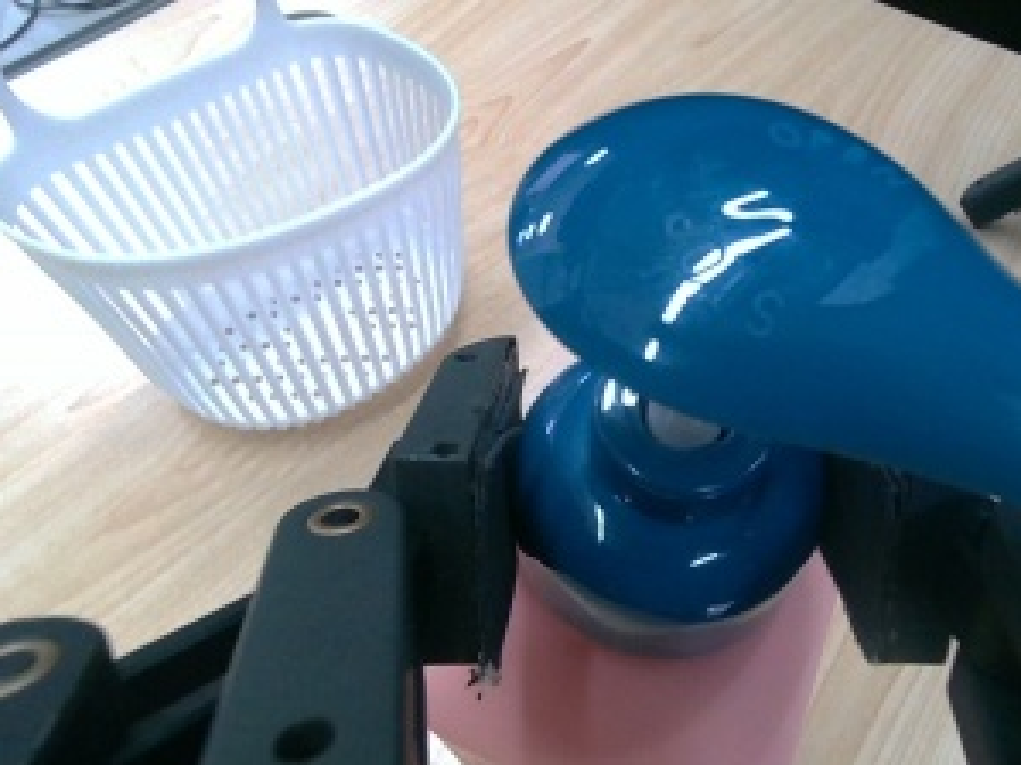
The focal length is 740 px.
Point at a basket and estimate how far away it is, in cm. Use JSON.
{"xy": [230, 210], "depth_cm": 28.2}
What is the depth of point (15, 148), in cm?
22.0
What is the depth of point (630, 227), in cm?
5.7
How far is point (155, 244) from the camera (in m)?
0.27
